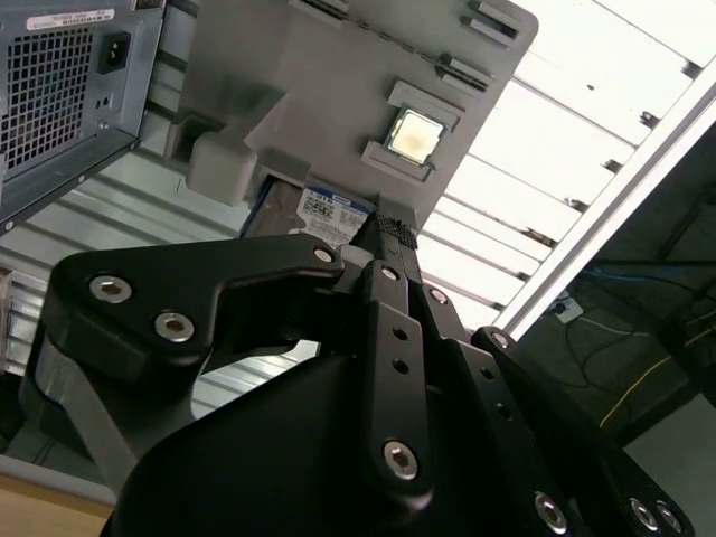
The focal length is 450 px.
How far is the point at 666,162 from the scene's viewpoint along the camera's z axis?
35.0 cm

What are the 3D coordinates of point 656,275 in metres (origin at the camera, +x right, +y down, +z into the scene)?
(0.893, 0.032, 1.307)

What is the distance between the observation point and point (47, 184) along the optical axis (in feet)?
0.845

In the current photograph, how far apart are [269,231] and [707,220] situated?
142.5 centimetres

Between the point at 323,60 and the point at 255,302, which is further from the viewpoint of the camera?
the point at 323,60

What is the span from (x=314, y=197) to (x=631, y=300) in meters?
1.396

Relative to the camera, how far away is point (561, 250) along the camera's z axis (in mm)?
398

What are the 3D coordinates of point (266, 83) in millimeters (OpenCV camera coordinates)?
(-66, -134, 326)

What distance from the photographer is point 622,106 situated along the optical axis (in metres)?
0.332

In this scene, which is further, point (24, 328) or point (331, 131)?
point (24, 328)

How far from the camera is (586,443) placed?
0.308ft

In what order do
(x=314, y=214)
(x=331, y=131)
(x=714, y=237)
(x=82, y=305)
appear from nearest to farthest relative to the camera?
(x=82, y=305) < (x=314, y=214) < (x=331, y=131) < (x=714, y=237)

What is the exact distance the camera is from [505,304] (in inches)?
17.05

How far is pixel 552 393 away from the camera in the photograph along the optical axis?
108mm

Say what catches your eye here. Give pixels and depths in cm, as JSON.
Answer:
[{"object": "grey plastic fixture tray", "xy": [336, 67], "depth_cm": 31.7}, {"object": "ribbed silver metal table", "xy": [582, 145], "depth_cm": 34.9}]

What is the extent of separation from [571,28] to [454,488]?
33.5cm

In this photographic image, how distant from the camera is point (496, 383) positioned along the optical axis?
0.313 ft

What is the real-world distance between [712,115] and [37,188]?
18.19 inches
